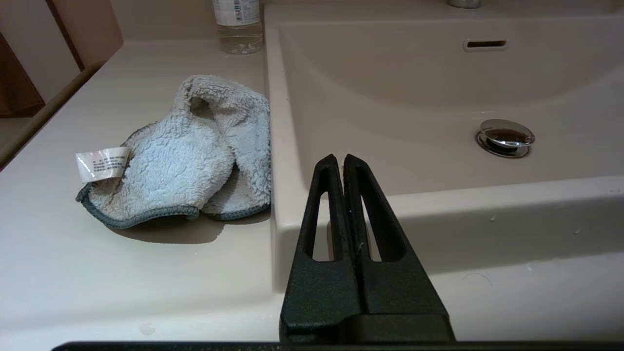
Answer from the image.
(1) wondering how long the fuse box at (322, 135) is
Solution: Fuse box not found.
